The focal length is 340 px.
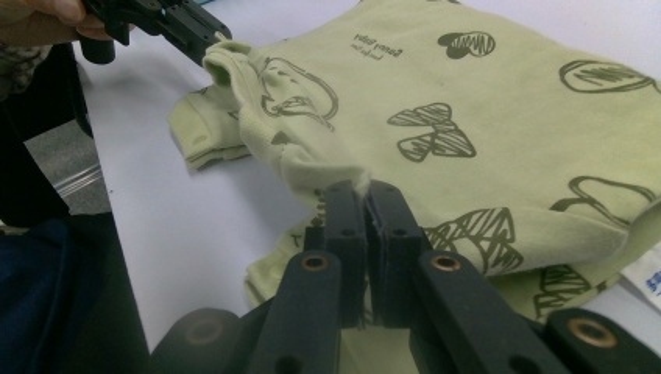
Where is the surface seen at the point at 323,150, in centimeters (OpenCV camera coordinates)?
(-0.3, -1.4, 13.4)

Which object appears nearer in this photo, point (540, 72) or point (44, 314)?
point (540, 72)

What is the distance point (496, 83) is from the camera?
17.2 cm

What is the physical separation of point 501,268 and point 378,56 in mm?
162

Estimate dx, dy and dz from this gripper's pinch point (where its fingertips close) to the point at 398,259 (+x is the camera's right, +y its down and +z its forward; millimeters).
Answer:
(6, 10, -37)

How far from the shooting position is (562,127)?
143 millimetres

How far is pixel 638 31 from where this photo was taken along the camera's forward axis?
23.7 centimetres

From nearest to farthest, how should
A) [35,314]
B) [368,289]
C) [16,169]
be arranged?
[368,289]
[35,314]
[16,169]

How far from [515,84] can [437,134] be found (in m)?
0.053

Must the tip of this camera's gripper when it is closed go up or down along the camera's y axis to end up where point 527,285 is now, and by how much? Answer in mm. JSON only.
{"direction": "down", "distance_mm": 29}

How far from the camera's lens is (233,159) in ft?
0.707

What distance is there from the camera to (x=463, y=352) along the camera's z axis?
0.160 ft

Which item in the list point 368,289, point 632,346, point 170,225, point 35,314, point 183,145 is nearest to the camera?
point 632,346

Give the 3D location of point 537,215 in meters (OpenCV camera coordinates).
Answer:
(0.064, 0.009, 0.104)

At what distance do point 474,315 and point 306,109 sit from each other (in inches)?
5.47

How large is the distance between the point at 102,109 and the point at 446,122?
27.4 cm

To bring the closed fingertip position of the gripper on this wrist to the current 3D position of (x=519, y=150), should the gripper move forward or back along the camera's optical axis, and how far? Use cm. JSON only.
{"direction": "forward", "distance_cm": 2.4}

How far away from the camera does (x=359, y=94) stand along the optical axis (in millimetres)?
198

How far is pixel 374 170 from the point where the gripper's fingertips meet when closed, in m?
0.039

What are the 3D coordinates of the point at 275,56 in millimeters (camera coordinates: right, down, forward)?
(-37, -86, 226)

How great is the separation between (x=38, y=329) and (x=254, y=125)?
0.236m

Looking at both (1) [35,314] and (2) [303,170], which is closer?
(2) [303,170]

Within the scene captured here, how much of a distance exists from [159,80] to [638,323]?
0.345 meters

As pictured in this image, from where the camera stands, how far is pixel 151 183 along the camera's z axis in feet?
0.703

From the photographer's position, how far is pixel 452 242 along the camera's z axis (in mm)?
102

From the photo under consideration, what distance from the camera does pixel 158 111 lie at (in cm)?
26.5

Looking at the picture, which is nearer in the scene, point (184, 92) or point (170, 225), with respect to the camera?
point (170, 225)
